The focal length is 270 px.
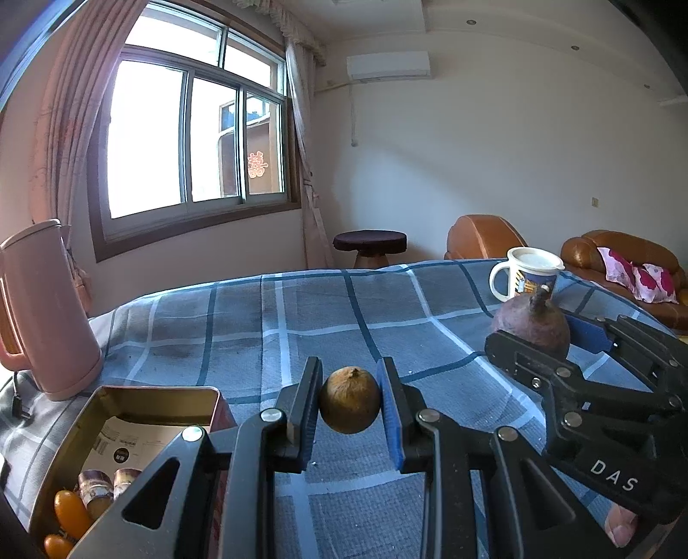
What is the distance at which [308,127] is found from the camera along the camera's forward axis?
78.75 inches

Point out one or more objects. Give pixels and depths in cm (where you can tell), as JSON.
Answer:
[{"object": "open gold tin", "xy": [129, 413]}, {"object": "blue checked tablecloth", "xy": [301, 323], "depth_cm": 34.2}, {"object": "small round brown fruit", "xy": [349, 400], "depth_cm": 9.5}, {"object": "pink kettle", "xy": [41, 310]}]

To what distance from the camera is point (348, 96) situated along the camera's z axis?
6.711 ft

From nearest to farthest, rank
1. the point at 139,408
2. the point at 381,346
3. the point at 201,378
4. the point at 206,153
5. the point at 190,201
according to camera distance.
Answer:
the point at 139,408, the point at 201,378, the point at 381,346, the point at 190,201, the point at 206,153

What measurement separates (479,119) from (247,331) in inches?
101.80

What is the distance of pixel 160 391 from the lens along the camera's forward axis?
17.3cm

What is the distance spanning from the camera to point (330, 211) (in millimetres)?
2565

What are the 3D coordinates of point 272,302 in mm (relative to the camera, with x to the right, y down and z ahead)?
(-103, 9, 361)

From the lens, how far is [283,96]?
5.873 feet

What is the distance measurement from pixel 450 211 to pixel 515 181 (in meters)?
0.730

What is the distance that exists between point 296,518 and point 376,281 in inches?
13.10

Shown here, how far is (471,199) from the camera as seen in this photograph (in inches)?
83.16

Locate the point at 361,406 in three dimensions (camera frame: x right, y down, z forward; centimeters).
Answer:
(0.6, 4.2, 9.5)

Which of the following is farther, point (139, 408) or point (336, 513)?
point (139, 408)

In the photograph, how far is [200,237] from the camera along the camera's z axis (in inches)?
49.71

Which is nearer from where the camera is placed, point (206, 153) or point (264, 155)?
point (206, 153)

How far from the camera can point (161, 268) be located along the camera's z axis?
1.028 metres

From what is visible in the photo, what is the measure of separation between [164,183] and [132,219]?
0.996 ft
